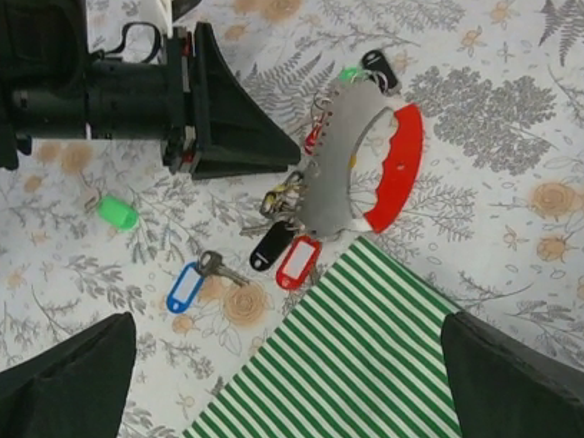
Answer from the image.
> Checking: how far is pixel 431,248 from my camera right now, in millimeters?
430 millimeters
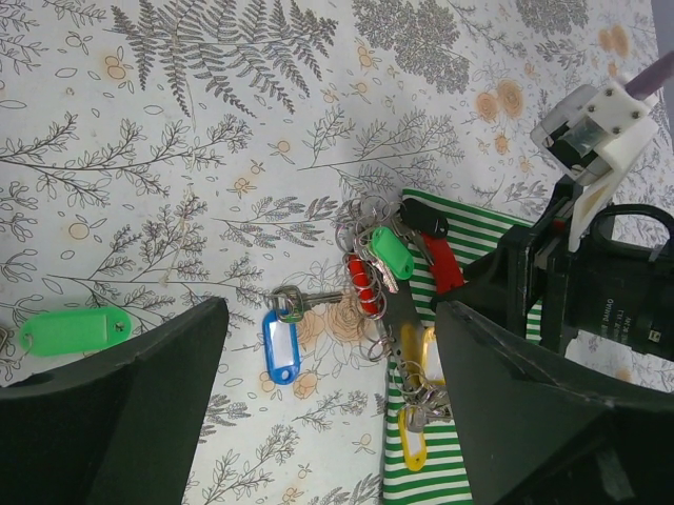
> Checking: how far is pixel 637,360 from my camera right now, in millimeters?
502 millimeters
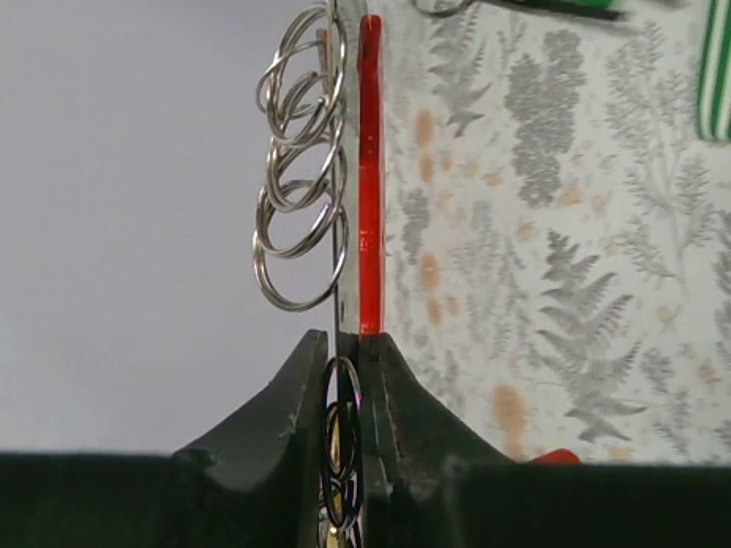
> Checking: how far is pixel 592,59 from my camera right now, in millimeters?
412 millimeters
